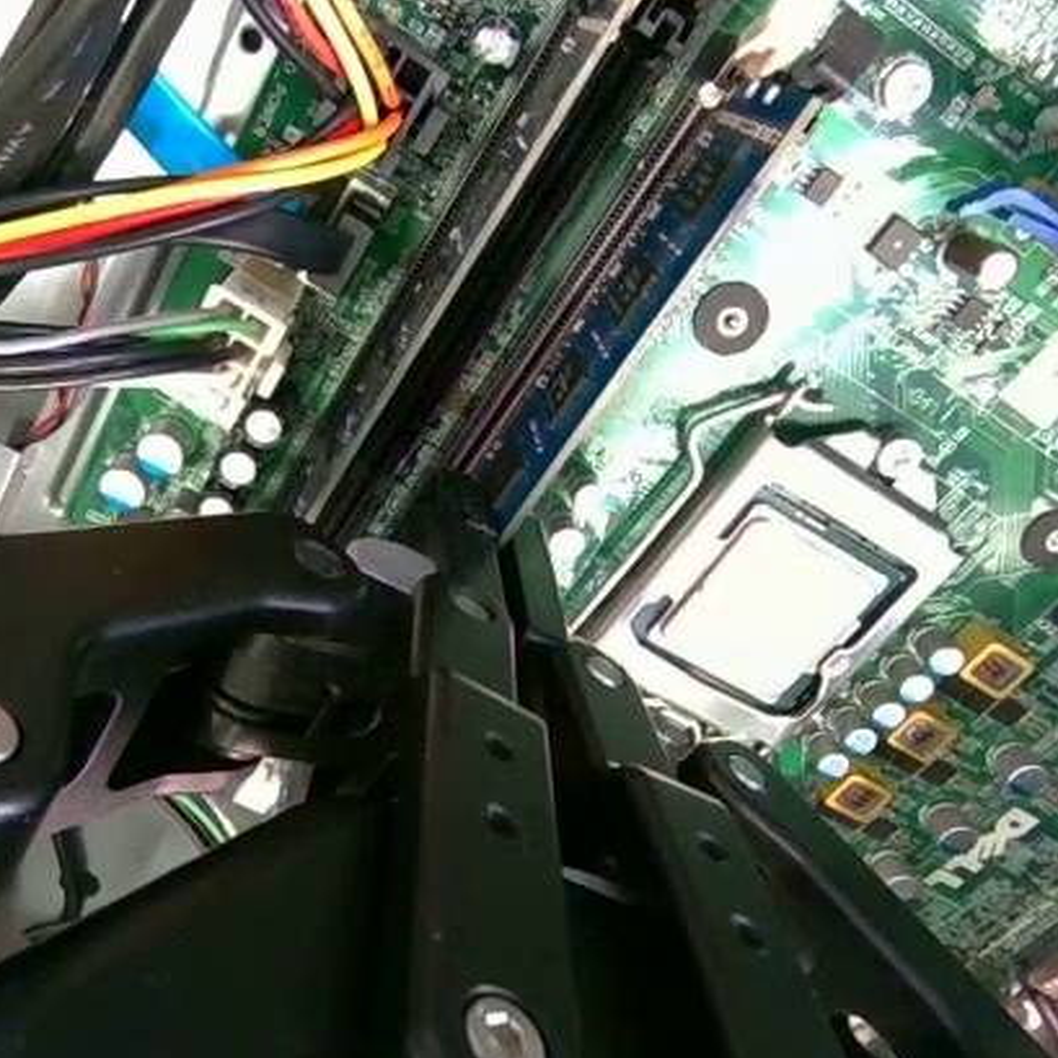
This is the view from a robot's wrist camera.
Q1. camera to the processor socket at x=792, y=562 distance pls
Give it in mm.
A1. About 181 mm from the camera.

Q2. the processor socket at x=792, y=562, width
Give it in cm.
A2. I'd say 5.5 cm.

